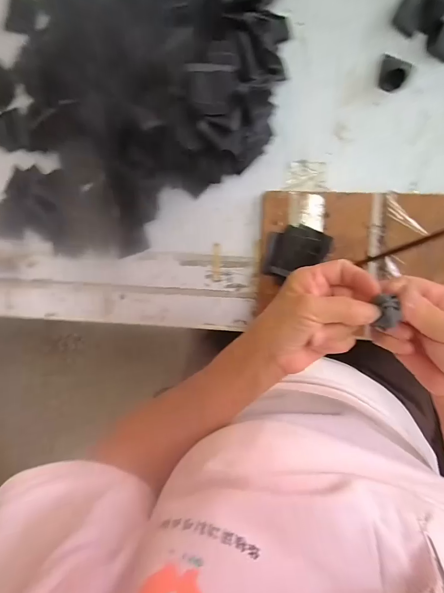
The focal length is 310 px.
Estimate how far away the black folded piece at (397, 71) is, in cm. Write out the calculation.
Edges: (398, 58), (385, 92)
Real size ~ 4.4 cm
Apparent size = sqrt((398 - 385)**2 + (92 - 58)**2) = 36 px
Distance = focal length * real size / apparent size = 310 * 4.4 / 36 = 37.9 cm
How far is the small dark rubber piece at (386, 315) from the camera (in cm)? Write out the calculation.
Edges: (385, 294), (385, 331)
Real size ~ 2.8 cm
Apparent size = 331 - 294 = 37 px
Distance = focal length * real size / apparent size = 310 * 2.8 / 37 = 23.5 cm
